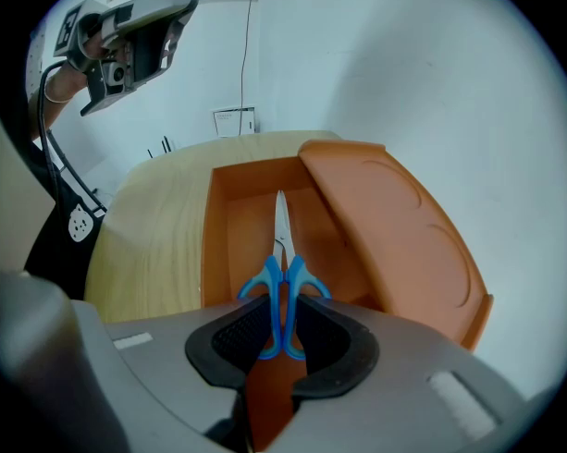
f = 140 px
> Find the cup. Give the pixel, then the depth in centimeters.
I'd need a view that shows the cup, and this one doesn't.
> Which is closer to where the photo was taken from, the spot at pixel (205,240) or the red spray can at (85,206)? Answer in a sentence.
There isn't a red spray can in this view.
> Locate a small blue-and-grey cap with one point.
I can't tell, because I don't see any small blue-and-grey cap.
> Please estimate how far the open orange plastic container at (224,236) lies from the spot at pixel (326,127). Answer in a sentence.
The Euclidean distance from the open orange plastic container at (224,236) to the spot at pixel (326,127) measures 47.8 cm.
